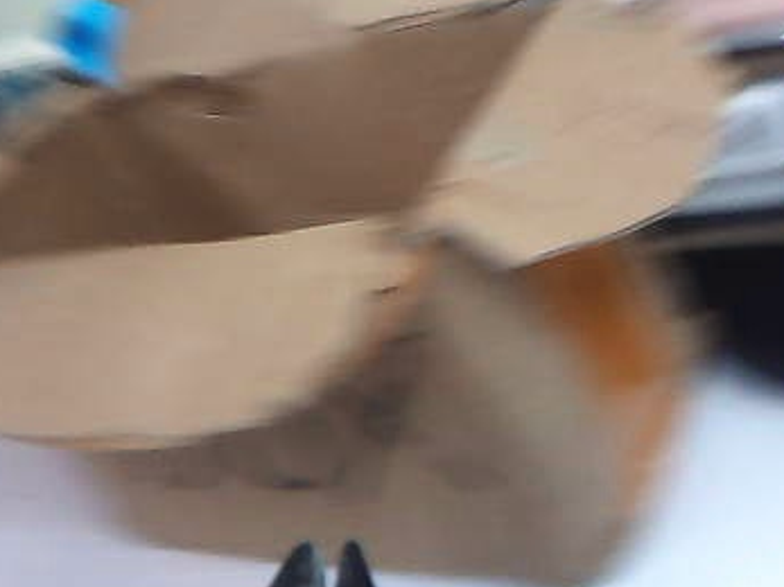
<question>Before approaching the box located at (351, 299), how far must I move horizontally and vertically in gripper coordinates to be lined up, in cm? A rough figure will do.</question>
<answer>Left: 1 cm, down: 6 cm.</answer>
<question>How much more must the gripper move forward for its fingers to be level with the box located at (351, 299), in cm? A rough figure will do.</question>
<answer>Around 11 cm.</answer>
